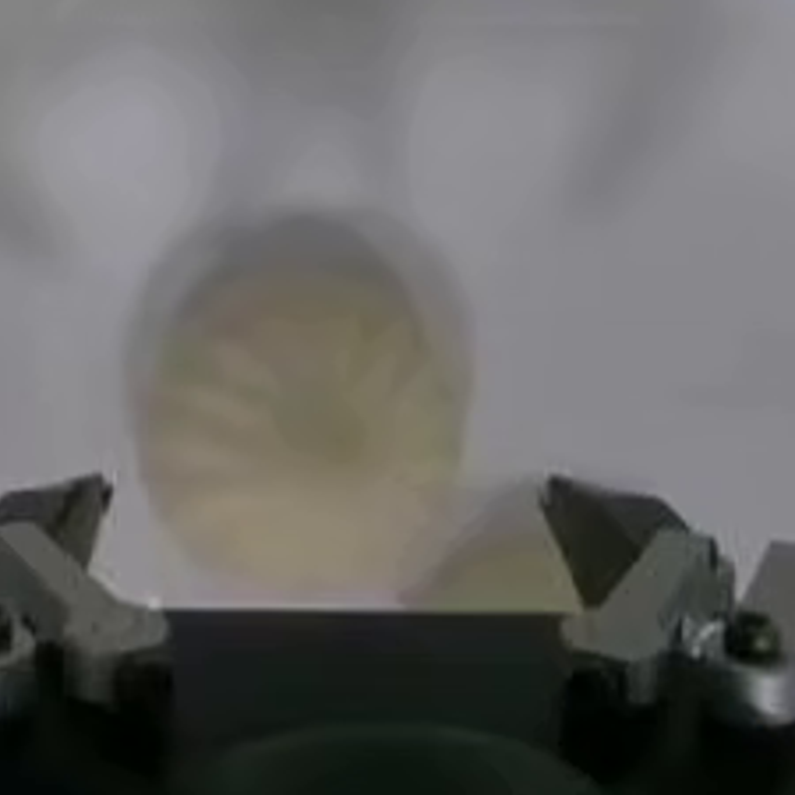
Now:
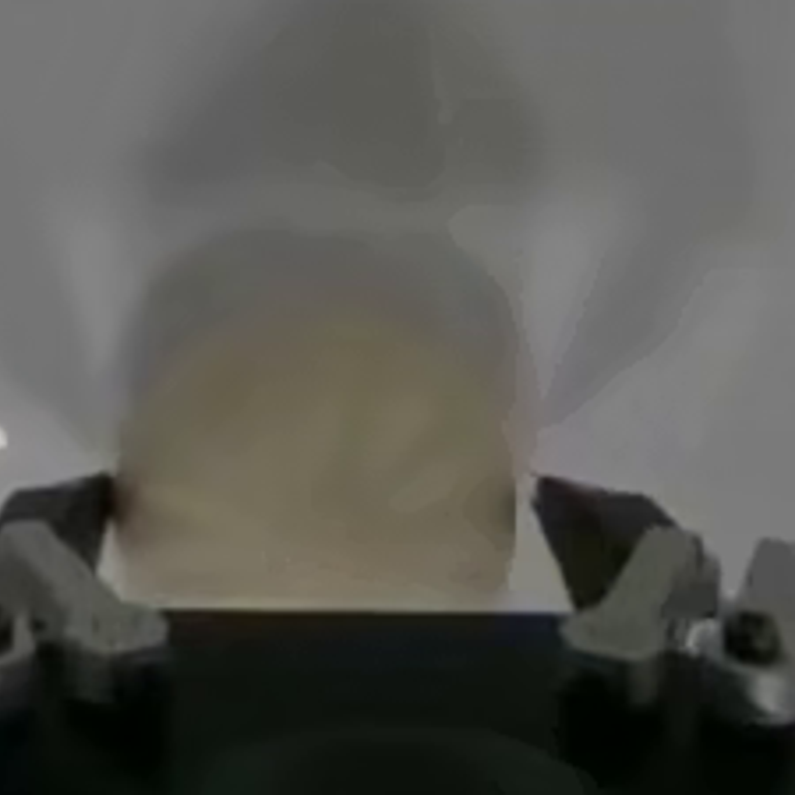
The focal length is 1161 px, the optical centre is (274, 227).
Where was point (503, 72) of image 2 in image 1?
[688, 348]
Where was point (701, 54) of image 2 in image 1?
out of view
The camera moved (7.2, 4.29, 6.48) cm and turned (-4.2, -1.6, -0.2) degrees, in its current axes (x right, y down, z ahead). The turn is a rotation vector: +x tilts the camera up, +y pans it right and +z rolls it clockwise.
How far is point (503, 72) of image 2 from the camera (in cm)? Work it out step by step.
In image 1: (688, 348)
Lens distortion: small
Corrected for the turn = (688, 348) rotated by (4.2, 1.6, 0.2) degrees = (722, 265)
Disparity in x = 722 − 503 = 219 px
Pixels from centre = 722 − 274 = 448 px
Depth = (focal length × move right − pixels from centre × move ahead) ÷ disparity = (1161 × 7.2 − 448 × 6.48) ÷ 219 = (8359.2 − 2903.04) ÷ 219 = 5456.16 ÷ 219 = 24.9 cm
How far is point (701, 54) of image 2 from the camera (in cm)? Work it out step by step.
In image 1: out of view, so can't triangulate
Depth by eye ≈ 24.7 cm
